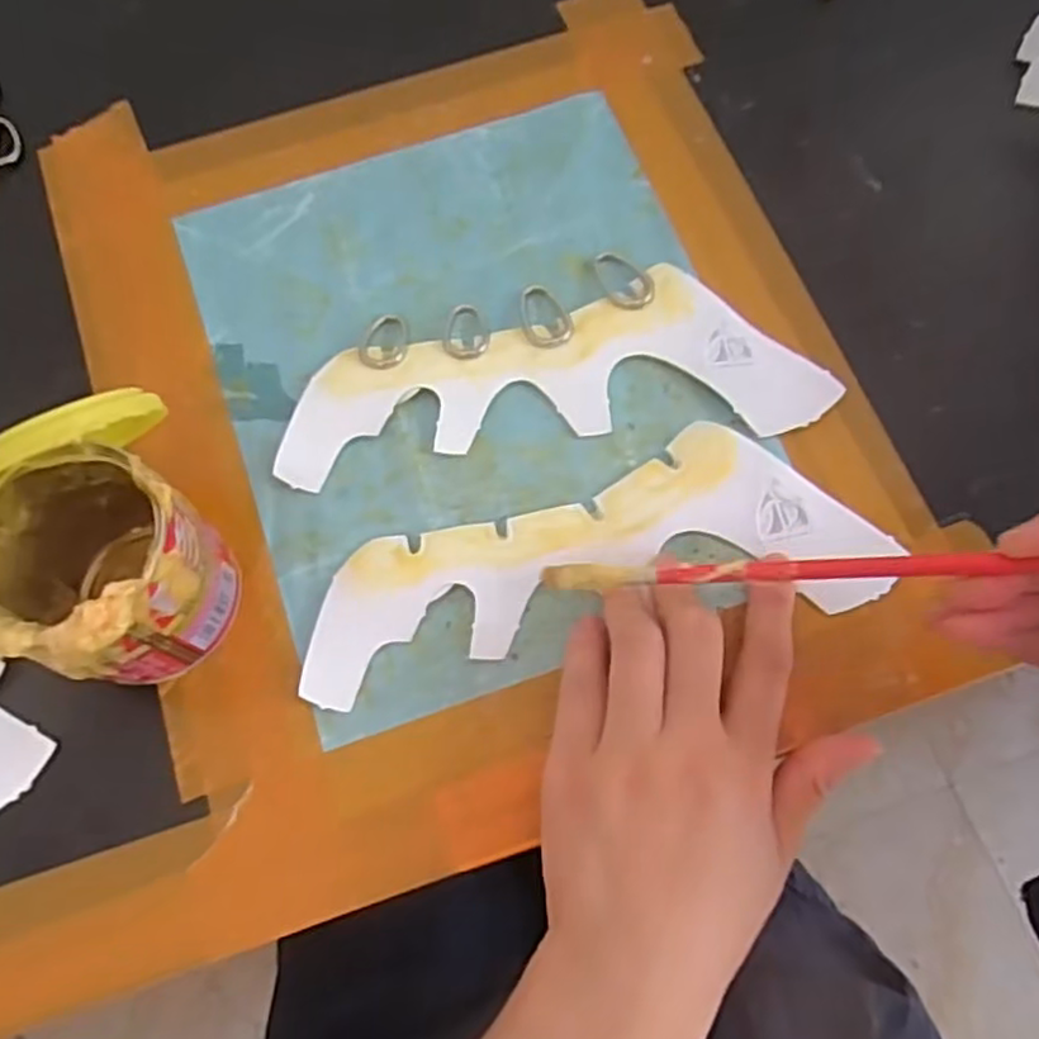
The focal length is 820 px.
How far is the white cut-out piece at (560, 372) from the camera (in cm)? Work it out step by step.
Edge pixels: (275, 458), (846, 387)
Actual size ≈ 23.7 cm
Apparent size = √((846 − 275)² + (458 − 387)²) = 575 px
Depth = focal length × actual size ÷ apparent size = 820 × 23.7 ÷ 575 = 33.8 cm
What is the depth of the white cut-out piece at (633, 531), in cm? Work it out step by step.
Edge pixels: (299, 688), (871, 523)
Actual size ≈ 22.5 cm
Apparent size = √((871 − 299)² + (688 − 523)²) = 595 px
Depth = focal length × actual size ÷ apparent size = 820 × 22.5 ÷ 595 = 31.0 cm
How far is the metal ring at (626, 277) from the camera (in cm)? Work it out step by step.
Edge pixels: (592, 261), (652, 299)
Actual size ≈ 3.0 cm
Apparent size = √((652 − 592)² + (299 − 261)²) = 71 px
Depth = focal length × actual size ÷ apparent size = 820 × 3.0 ÷ 71 = 34.6 cm
